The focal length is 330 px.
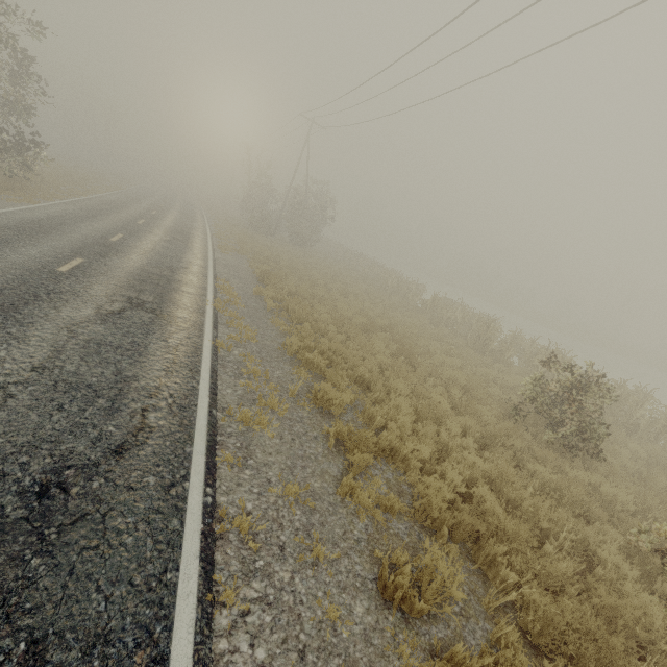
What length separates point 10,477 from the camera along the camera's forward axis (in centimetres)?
333

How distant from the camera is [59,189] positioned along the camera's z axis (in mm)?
21312

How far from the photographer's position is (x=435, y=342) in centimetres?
1483

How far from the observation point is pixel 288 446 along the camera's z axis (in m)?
5.52

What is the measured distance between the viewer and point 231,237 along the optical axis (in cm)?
2641

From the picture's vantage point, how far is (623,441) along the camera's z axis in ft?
34.1

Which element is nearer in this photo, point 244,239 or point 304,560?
point 304,560

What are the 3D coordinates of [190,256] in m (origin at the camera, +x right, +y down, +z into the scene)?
(-6.34, -3.39, 14.75)

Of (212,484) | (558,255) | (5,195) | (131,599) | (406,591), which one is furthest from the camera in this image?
(558,255)

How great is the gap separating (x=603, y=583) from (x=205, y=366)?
23.6ft

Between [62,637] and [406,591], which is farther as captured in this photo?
[406,591]

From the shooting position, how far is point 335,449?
5.84 metres

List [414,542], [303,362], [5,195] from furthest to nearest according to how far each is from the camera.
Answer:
1. [5,195]
2. [303,362]
3. [414,542]

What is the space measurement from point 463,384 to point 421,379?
1352mm

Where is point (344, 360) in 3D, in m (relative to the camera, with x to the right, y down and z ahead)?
(0.32, 0.78, 9.83)

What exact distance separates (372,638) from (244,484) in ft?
7.27

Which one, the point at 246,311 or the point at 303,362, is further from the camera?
the point at 246,311

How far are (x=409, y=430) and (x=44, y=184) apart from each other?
25.7m

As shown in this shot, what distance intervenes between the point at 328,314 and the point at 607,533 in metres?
10.1

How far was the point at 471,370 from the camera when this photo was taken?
13375mm

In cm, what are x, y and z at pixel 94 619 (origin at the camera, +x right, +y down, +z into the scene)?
(-186, 222, 259)

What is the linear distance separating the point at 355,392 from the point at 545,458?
464 cm
